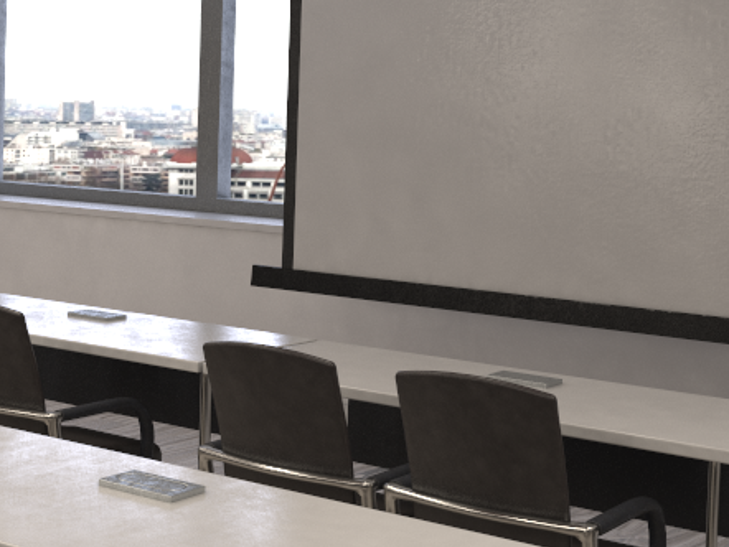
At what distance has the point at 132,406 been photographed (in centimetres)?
414

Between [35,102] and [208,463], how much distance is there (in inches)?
207

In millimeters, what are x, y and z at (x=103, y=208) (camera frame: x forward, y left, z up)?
(7684, 1388, 343)

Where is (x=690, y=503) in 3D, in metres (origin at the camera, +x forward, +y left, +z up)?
(3.86, -0.82, -0.58)

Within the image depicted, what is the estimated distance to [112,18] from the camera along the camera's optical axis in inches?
316

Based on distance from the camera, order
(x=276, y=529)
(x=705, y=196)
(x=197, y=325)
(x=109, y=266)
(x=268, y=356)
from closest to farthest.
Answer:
(x=276, y=529)
(x=268, y=356)
(x=197, y=325)
(x=705, y=196)
(x=109, y=266)

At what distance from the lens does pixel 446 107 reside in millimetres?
5748

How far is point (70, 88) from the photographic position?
8246 millimetres

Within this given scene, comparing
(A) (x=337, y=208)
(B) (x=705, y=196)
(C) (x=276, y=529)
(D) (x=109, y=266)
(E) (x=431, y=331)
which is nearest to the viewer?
(C) (x=276, y=529)

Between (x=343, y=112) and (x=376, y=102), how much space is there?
0.54 feet

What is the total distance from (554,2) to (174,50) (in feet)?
9.61

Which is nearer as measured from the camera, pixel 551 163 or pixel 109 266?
pixel 551 163

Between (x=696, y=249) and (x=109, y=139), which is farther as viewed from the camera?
(x=109, y=139)

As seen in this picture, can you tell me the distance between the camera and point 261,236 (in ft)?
23.2

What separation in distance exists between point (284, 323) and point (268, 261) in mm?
311

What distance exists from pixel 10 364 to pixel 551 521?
158 cm

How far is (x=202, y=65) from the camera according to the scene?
765 cm

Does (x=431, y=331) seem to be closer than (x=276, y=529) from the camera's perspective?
No

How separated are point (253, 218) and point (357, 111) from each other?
1561mm

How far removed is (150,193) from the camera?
7919mm

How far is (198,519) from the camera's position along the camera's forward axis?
8.15 feet

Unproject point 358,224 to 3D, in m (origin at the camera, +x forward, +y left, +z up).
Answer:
(6.00, 0.03, 0.20)

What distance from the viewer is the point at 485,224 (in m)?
5.69
